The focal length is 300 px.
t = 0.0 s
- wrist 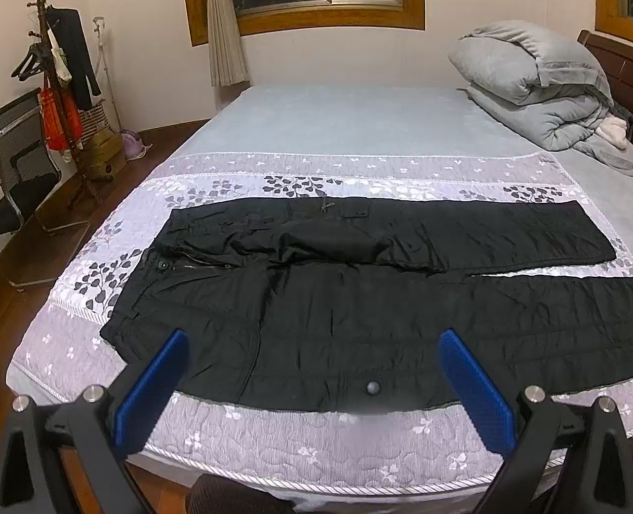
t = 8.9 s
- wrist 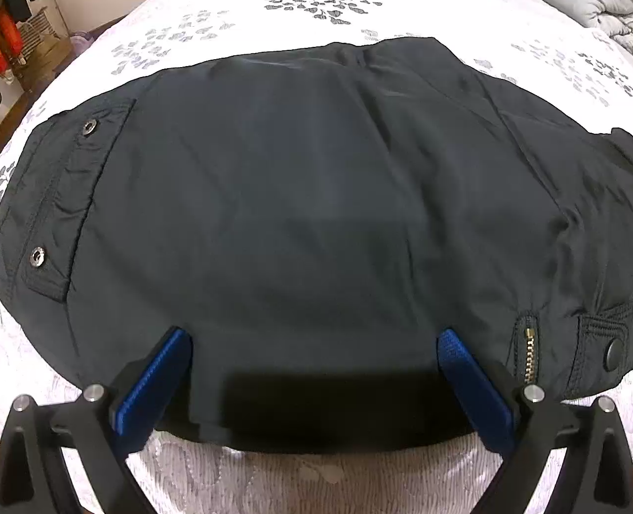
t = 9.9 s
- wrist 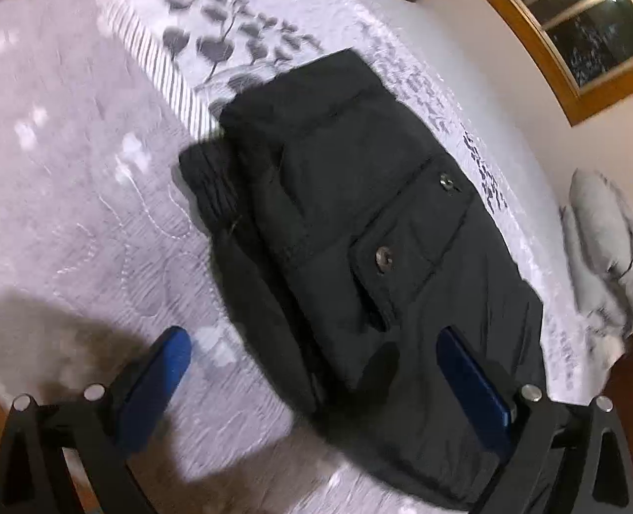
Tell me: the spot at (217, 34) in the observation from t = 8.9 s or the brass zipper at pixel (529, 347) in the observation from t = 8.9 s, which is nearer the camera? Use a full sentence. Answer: In the depth comparison of the spot at (217, 34) in the observation from t = 8.9 s and the brass zipper at pixel (529, 347) in the observation from t = 8.9 s, the closer one is the brass zipper at pixel (529, 347) in the observation from t = 8.9 s.
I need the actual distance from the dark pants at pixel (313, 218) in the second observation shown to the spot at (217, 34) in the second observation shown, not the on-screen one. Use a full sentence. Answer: In the real scene, the dark pants at pixel (313, 218) in the second observation shown and the spot at (217, 34) in the second observation shown are separated by 297 mm, point to point.
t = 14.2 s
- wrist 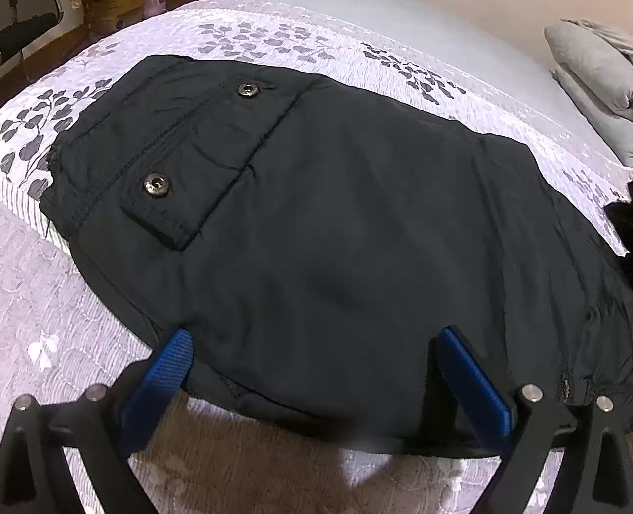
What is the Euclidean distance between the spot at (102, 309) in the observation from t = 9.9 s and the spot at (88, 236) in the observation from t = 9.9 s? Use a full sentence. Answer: Between the spot at (102, 309) in the observation from t = 9.9 s and the spot at (88, 236) in the observation from t = 9.9 s, the distance is 33 mm.
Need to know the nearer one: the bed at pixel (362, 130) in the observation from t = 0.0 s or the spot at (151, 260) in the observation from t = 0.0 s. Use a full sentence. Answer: Of the bed at pixel (362, 130) in the observation from t = 0.0 s and the spot at (151, 260) in the observation from t = 0.0 s, the lower depth value goes to the spot at (151, 260) in the observation from t = 0.0 s.
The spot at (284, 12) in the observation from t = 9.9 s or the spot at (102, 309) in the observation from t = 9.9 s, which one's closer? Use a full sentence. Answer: In the depth comparison of the spot at (102, 309) in the observation from t = 9.9 s and the spot at (284, 12) in the observation from t = 9.9 s, the closer one is the spot at (102, 309) in the observation from t = 9.9 s.
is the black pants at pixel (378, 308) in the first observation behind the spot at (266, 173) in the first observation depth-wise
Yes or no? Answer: no
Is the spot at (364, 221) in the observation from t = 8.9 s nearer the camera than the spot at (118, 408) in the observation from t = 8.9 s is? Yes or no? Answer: no
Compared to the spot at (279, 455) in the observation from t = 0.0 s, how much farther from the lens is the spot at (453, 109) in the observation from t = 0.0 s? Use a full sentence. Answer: Subtracting the depth of the spot at (279, 455) in the observation from t = 0.0 s from that of the spot at (453, 109) in the observation from t = 0.0 s gives 818 mm.
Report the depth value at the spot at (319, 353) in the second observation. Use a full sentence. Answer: The spot at (319, 353) in the second observation lies at roughly 116 mm from the camera.
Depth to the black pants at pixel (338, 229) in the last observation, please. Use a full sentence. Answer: From where the picture was taken, the black pants at pixel (338, 229) in the last observation is about 125 mm away.
